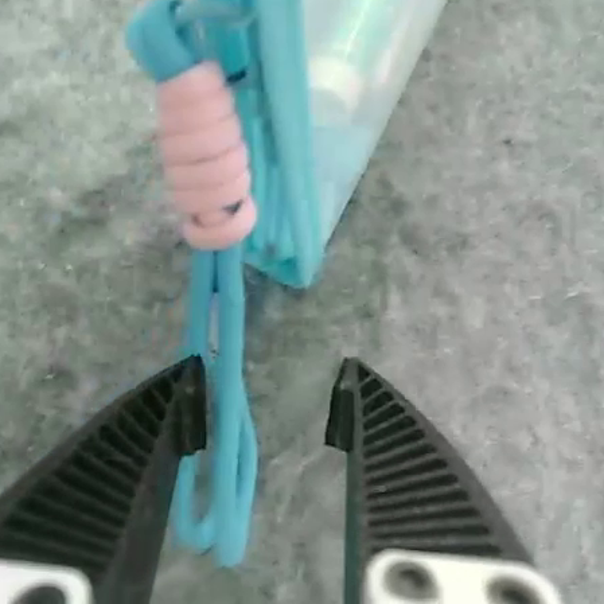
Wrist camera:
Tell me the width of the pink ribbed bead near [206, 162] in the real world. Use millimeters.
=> 16 mm
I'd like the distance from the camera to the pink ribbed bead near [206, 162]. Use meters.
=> 0.115 m
